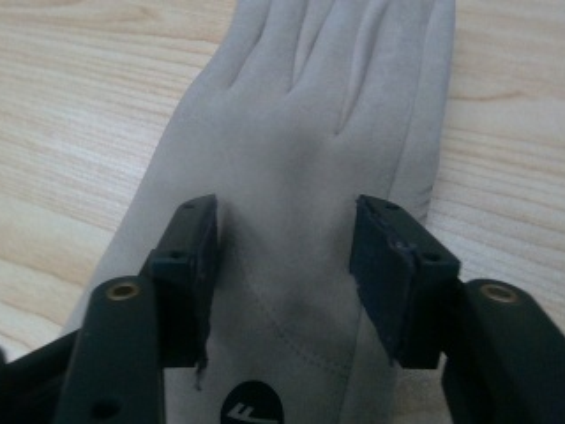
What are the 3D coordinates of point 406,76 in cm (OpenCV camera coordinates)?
(3.7, -4.1, 11.9)

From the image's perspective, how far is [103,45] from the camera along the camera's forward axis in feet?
0.494

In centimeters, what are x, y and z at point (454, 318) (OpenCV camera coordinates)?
(3.0, 1.9, 6.9)

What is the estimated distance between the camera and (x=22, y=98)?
0.139 meters

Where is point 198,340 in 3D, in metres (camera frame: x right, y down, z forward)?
(-0.016, 0.024, 0.070)

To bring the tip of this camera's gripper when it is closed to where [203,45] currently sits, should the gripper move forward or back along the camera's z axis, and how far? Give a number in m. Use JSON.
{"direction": "forward", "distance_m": 0.038}

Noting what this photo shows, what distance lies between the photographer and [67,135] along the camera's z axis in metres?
0.133

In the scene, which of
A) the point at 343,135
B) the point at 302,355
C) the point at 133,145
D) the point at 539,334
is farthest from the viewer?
the point at 133,145

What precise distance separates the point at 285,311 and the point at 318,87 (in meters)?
0.067

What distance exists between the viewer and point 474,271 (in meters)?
0.116

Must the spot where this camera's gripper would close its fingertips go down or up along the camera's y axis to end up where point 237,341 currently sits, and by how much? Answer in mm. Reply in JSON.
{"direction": "down", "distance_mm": 22}

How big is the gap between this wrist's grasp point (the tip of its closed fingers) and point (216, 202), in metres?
0.025

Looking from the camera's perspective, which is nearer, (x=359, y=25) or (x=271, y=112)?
(x=271, y=112)

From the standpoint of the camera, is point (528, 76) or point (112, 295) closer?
point (112, 295)

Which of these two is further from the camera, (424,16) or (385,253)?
(424,16)

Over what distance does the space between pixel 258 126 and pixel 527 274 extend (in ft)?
0.289

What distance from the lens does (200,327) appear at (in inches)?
2.82

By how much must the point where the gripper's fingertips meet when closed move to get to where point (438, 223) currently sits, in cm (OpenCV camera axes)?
(4.9, -0.5, 0.8)

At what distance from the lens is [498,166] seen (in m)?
0.131

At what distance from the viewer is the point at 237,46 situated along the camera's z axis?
0.132m

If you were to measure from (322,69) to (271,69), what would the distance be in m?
0.016

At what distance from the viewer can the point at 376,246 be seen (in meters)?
0.082

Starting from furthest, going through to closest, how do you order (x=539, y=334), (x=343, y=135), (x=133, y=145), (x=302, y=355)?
(x=133, y=145), (x=343, y=135), (x=302, y=355), (x=539, y=334)

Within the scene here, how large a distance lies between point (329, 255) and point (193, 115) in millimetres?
59

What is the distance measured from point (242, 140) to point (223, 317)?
0.049 m

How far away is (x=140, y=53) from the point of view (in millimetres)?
149

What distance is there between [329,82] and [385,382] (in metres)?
0.083
